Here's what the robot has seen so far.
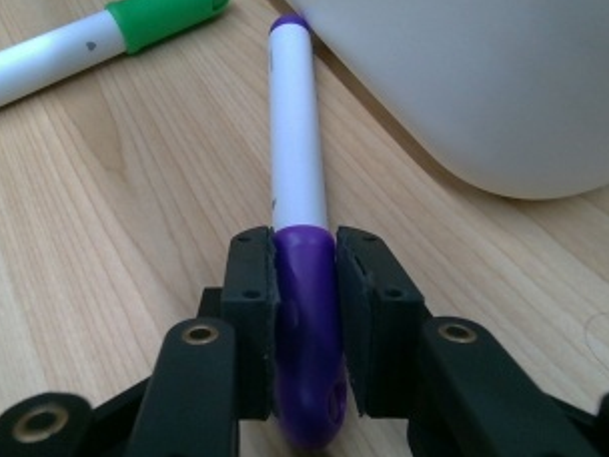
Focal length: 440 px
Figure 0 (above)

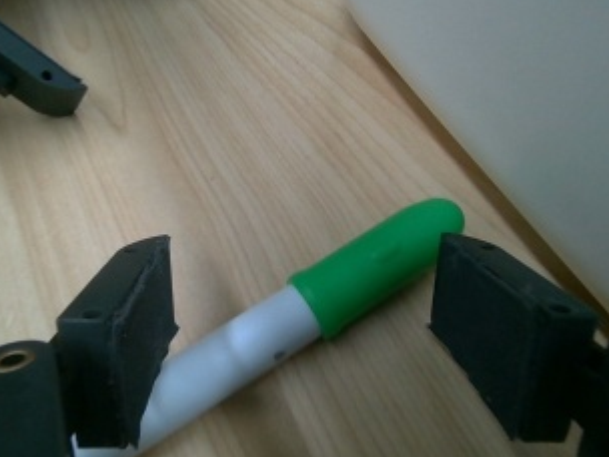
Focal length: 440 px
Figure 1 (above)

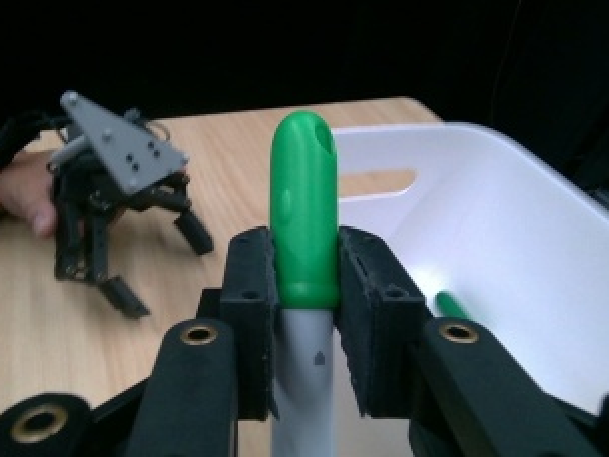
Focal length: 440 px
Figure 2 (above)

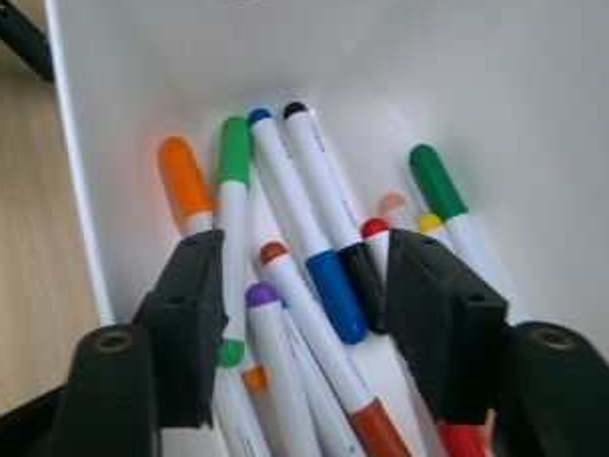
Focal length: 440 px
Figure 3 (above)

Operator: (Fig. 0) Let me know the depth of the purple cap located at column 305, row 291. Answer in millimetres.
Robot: Depth: 85 millimeters.
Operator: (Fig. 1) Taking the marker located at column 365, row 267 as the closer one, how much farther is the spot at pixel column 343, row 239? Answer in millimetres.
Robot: 21 millimeters, approximately.
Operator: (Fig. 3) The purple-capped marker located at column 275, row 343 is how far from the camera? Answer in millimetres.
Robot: It's about 199 millimeters away.
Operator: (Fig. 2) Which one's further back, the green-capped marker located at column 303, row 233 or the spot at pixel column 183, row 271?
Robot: the spot at pixel column 183, row 271
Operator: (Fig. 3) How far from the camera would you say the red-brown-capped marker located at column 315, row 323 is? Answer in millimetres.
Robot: It's roughly 210 millimeters from the lens.
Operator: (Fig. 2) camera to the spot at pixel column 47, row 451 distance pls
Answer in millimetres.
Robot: The camera is 48 millimeters from the spot at pixel column 47, row 451.
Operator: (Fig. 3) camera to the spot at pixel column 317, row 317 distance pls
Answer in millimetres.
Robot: It's about 210 millimeters away.
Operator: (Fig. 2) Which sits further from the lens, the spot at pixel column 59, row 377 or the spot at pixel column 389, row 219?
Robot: The spot at pixel column 389, row 219, by depth.
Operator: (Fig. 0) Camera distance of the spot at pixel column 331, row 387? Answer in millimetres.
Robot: Around 79 millimeters.
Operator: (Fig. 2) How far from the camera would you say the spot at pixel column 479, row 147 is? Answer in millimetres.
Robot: Depth: 339 millimeters.
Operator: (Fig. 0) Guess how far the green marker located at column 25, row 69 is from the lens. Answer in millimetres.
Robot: The depth is 133 millimeters.
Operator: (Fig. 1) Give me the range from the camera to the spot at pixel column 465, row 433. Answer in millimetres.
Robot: It's about 100 millimeters away.
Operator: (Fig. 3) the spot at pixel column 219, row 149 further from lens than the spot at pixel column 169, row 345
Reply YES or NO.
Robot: YES
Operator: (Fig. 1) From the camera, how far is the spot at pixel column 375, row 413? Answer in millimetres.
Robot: Looks like 102 millimeters.
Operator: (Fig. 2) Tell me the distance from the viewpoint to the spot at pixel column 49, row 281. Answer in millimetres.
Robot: The camera is 343 millimeters from the spot at pixel column 49, row 281.
